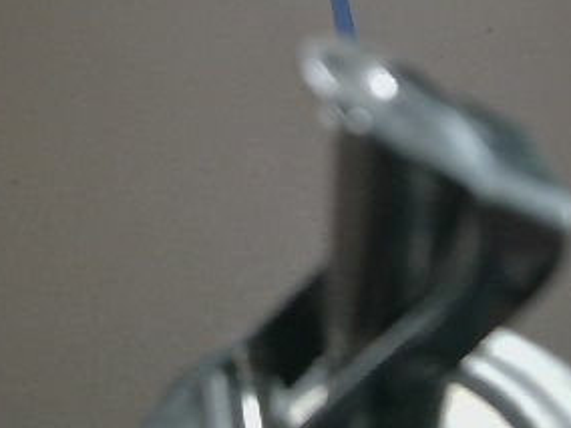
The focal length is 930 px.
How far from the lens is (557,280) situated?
360 millimetres

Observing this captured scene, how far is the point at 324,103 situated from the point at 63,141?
12.4cm

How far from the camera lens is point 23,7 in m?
0.511

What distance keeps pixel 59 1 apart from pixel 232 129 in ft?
0.511

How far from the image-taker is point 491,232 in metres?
0.167

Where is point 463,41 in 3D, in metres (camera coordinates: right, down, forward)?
(0.093, -0.090, 0.485)

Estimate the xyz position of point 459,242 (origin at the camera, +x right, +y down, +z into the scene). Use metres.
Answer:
(0.032, 0.005, 0.170)

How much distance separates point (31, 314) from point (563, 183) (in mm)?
227

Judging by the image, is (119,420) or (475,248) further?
(119,420)

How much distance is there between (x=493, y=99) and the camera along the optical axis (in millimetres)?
447

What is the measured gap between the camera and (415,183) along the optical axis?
167 mm

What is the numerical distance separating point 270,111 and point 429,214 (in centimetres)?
27.8

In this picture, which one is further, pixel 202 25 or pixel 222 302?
pixel 202 25

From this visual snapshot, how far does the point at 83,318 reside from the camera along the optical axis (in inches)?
13.61

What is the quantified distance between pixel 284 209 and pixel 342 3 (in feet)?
0.566

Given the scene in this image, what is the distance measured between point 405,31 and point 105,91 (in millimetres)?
161

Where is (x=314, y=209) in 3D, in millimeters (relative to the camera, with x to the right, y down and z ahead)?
(12, -2, 390)

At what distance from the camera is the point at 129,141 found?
424mm

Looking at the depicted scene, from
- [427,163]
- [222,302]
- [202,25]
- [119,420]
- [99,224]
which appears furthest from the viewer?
[202,25]

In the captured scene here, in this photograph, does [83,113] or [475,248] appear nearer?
[475,248]

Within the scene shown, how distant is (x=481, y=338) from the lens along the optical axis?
0.573 ft

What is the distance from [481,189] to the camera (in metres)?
0.165

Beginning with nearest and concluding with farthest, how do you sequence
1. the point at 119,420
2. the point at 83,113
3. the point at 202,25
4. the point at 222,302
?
the point at 119,420 < the point at 222,302 < the point at 83,113 < the point at 202,25
